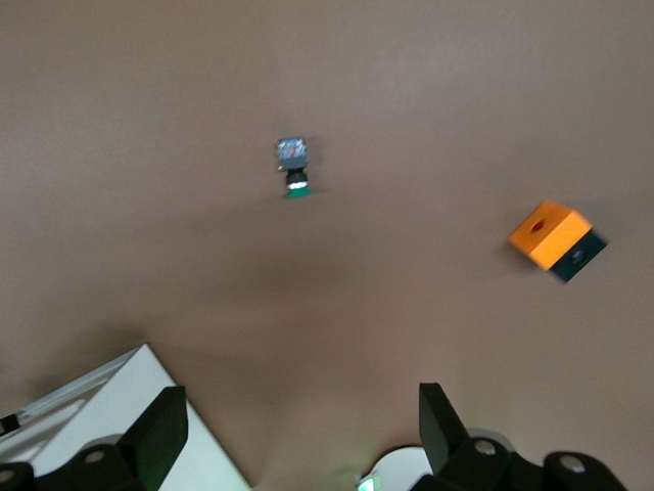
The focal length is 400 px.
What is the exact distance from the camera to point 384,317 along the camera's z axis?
2.001 ft

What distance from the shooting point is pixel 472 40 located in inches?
19.29

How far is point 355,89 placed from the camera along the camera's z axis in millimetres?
516

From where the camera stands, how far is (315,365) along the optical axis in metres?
0.64

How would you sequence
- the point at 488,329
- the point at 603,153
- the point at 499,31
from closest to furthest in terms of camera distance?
the point at 499,31 < the point at 603,153 < the point at 488,329

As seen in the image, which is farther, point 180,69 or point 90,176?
point 90,176

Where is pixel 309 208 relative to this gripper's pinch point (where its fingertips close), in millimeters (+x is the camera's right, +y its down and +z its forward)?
(-18, -115, 402)

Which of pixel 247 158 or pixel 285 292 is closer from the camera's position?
pixel 247 158

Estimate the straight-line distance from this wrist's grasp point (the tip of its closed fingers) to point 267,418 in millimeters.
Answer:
576

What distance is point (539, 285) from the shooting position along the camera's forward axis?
57.9 centimetres

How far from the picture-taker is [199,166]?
0.56m

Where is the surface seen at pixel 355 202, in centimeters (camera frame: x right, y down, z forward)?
(3.6, -6.4, 55.9)

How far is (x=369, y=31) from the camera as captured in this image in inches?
19.45

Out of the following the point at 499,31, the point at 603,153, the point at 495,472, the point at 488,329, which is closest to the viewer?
the point at 495,472

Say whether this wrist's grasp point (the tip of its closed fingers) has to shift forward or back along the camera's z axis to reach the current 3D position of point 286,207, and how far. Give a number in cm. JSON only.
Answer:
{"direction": "forward", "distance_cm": 40.4}

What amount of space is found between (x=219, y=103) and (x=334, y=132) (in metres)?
0.16

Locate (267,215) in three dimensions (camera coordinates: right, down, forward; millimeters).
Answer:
(-90, -46, 573)

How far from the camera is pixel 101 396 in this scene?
1.704 ft

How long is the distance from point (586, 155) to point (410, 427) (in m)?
0.49

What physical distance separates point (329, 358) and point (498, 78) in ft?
1.54

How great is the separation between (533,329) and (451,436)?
56.5 centimetres

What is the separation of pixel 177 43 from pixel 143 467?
536mm

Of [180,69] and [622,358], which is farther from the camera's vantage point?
[622,358]

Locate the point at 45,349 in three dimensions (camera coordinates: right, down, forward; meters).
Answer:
(-0.481, 0.173, 0.663)

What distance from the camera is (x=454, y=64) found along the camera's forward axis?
0.50 meters

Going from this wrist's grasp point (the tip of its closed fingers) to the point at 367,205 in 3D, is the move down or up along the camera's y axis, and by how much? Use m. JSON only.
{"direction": "up", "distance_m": 0.119}

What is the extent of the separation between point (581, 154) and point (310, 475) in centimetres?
68.0
